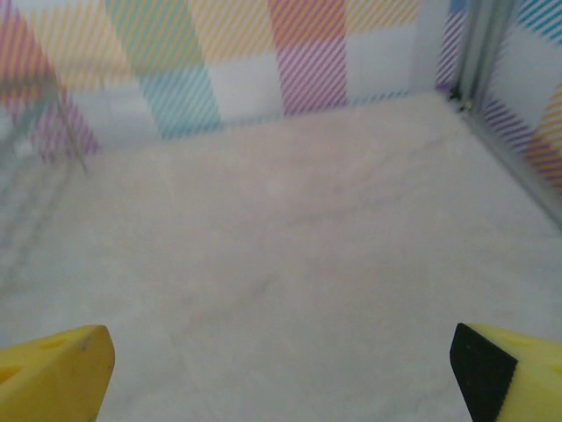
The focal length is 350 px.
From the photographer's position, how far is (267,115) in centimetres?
47.8

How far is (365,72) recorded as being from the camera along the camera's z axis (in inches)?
17.88

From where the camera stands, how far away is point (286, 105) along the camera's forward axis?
471mm

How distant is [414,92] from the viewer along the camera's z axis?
48.3 centimetres

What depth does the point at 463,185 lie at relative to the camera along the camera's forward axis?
13.01 inches

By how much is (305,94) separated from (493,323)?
0.346m

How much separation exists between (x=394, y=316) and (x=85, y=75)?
429 millimetres

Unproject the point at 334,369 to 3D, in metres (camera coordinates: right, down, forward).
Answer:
(0.039, 0.107, 0.234)

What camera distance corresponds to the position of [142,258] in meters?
0.325

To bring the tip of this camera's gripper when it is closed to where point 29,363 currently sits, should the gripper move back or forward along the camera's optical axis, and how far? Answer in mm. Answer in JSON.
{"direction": "back", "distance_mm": 23}

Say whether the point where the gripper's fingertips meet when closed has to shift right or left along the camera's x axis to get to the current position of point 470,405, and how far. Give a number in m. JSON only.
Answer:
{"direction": "right", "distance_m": 0.047}

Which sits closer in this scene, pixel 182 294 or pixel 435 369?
pixel 435 369

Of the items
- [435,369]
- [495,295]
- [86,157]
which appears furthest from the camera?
[86,157]

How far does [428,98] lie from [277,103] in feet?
0.641

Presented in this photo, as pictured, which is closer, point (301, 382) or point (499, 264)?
point (301, 382)

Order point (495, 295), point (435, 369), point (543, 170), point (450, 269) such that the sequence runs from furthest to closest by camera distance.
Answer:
point (543, 170) > point (450, 269) > point (495, 295) > point (435, 369)

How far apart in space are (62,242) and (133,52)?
0.755 feet

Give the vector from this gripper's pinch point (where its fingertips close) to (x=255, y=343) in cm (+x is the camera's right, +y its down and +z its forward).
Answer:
(-1.8, 6.2, 16.1)

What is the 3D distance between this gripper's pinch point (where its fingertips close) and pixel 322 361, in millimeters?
164

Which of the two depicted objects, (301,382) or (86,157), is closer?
(301,382)

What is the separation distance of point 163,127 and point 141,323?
0.939ft

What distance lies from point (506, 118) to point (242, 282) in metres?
0.390

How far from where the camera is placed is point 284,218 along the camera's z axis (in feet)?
1.100

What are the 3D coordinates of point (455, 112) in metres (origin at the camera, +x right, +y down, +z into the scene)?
(0.216, -0.121, 0.415)

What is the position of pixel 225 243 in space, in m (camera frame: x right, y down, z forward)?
(-0.048, 0.029, 0.325)

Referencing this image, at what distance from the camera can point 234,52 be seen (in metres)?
0.416

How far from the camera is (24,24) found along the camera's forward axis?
14.55 inches
